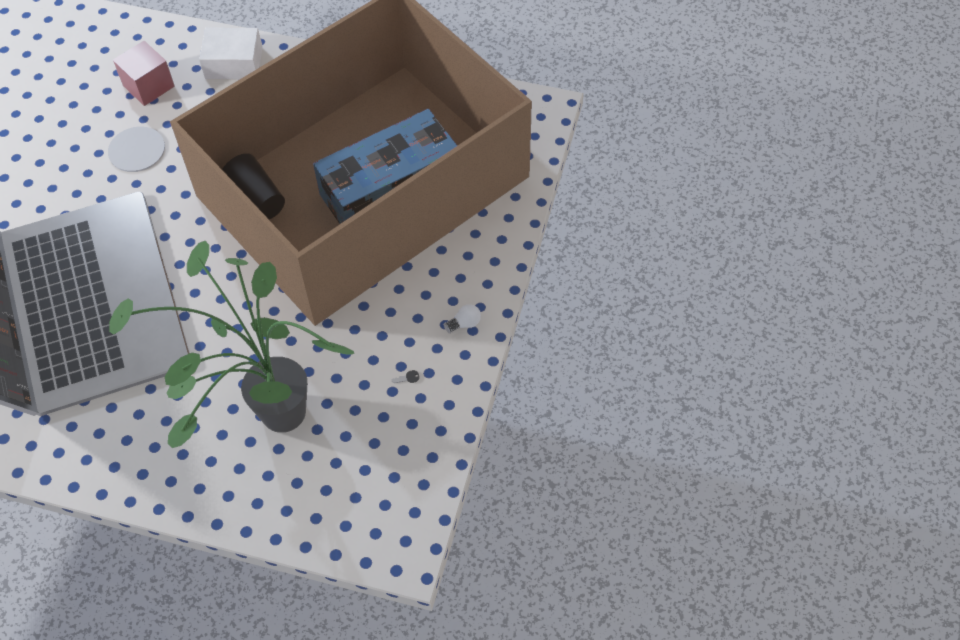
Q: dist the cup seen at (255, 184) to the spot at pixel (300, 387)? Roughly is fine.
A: Roughly 0.4 m.
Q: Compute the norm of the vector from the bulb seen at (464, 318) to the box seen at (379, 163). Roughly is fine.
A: Roughly 0.3 m.
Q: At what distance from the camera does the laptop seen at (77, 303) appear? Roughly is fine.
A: Roughly 1.7 m.
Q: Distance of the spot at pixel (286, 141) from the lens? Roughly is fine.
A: Roughly 1.9 m.
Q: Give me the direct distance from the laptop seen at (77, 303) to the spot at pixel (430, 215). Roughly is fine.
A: Roughly 0.5 m.
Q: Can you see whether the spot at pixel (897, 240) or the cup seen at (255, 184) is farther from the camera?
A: The spot at pixel (897, 240).
